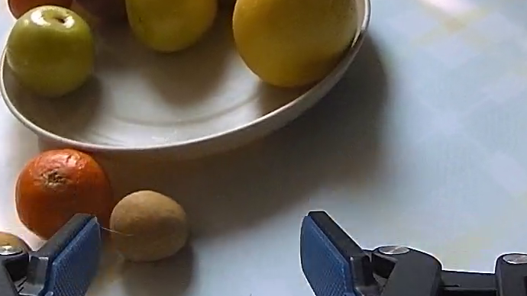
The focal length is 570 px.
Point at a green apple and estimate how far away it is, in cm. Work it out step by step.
Position in the image: (49, 50)
Edges: (44, 95), (55, 5)
Apparent span = √((55 − 44)² + (95 − 5)²) = 91 px
Real span ≈ 4.7 cm
Depth = focal length × real span / apparent span = 570 × 4.7 / 91 = 29.4 cm
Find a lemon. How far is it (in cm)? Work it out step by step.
Position in the image: (295, 13)
Edges: (233, 30), (356, 9)
Apparent span = √((356 − 233)² + (30 − 9)²) = 125 px
Real span ≈ 5.5 cm
Depth = focal length × real span / apparent span = 570 × 5.5 / 125 = 25.1 cm
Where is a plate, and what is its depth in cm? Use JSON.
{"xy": [193, 102], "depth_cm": 27.7}
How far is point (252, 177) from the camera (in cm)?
23.7
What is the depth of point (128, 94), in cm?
29.1
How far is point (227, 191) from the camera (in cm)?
23.4
